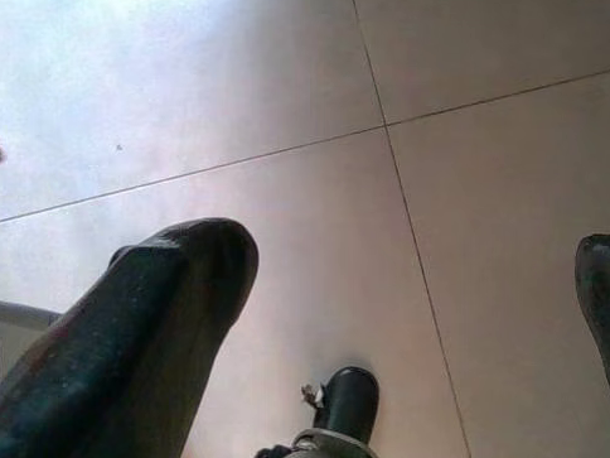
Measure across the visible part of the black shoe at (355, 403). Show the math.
Actual size ≈ 6.6 cm
Opposite edges: (322, 393), (375, 410)
Size in the image = √((375 − 322)² + (410 − 393)²) = 56 px
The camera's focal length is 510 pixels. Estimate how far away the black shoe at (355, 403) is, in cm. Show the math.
Depth = focal length × actual size / size in the image = 510 × 6.6 / 56 = 60.1 cm
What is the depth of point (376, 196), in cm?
64.6
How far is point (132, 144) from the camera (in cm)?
66.8
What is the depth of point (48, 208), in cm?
66.1
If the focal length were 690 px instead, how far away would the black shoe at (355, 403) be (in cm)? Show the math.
Depth = focal length × actual size / size in the image = 690 × 6.6 / 56 = 81.3 cm
